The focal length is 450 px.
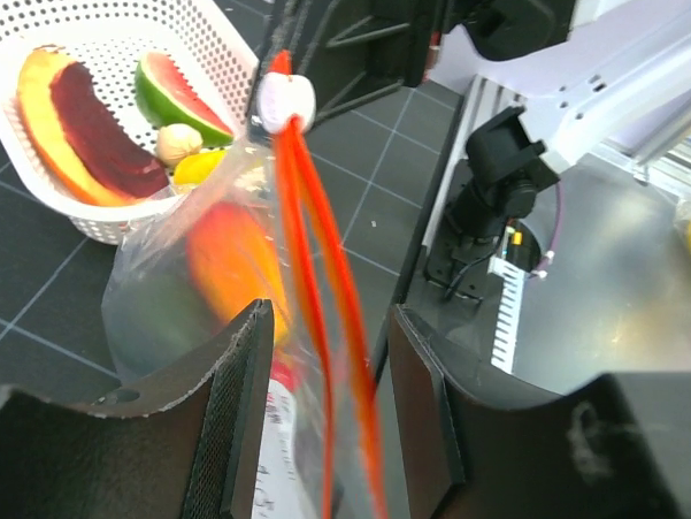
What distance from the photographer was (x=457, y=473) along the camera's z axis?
66mm

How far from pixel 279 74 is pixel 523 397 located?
0.099 meters

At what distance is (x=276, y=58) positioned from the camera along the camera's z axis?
12.7 centimetres

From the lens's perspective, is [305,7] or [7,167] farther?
[7,167]

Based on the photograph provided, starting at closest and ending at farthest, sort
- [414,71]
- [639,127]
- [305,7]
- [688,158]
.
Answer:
[305,7] < [414,71] < [639,127] < [688,158]

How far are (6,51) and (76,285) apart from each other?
28.6cm

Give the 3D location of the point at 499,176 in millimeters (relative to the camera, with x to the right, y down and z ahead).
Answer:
(144, -77, 422)

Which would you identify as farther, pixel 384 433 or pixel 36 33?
pixel 36 33

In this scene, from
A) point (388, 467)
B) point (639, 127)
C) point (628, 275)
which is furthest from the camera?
point (639, 127)

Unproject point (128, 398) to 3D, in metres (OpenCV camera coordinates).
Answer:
(-0.035, 0.022, 0.072)

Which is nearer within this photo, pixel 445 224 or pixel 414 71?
pixel 414 71

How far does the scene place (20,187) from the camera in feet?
1.365

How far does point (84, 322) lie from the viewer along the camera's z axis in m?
0.374

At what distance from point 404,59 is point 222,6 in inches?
22.50

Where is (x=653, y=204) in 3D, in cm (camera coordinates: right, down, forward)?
(46.3, -8.3, 67.6)

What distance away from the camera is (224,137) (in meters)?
0.489

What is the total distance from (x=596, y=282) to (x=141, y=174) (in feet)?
1.758

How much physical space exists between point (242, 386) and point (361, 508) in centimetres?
31.2

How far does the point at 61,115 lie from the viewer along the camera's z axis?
1.422 ft

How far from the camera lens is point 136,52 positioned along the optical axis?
1.748 ft

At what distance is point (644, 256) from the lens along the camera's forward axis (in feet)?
2.008

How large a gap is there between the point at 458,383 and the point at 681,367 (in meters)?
0.598

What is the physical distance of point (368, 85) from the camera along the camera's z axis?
6.78 inches
